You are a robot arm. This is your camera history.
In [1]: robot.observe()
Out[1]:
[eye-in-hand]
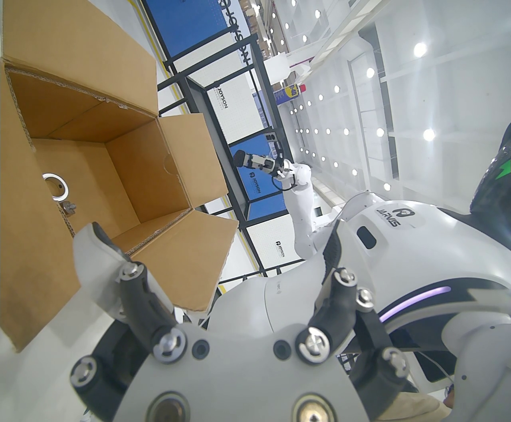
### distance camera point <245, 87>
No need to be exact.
9 feet

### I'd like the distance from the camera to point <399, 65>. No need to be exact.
12 feet

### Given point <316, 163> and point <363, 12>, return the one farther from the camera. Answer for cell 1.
Point <316, 163>

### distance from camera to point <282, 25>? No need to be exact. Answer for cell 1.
15 feet

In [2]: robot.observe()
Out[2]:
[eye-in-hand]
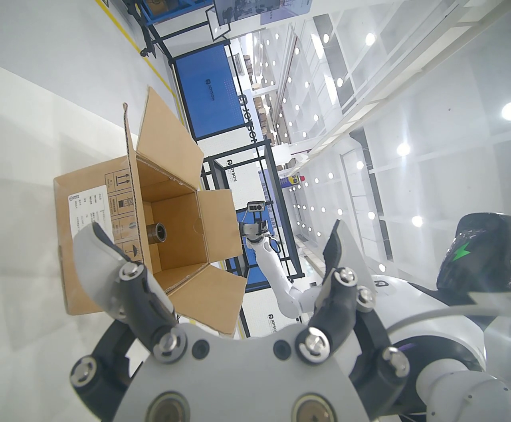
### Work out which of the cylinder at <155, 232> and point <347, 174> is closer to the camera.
The cylinder at <155, 232>

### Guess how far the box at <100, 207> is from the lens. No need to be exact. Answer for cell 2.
1 foot

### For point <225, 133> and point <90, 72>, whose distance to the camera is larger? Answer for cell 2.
Point <225, 133>

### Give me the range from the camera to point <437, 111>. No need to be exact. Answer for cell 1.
11 feet

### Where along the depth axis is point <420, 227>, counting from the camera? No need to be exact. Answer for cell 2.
13 feet

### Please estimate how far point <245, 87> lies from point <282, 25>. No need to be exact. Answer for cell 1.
11 feet

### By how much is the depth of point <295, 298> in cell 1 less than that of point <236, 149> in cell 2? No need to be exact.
2 feet

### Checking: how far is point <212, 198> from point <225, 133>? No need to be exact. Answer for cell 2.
10 feet

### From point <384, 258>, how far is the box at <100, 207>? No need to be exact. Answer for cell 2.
20 feet

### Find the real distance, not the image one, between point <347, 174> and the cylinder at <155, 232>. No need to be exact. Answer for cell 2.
19 feet

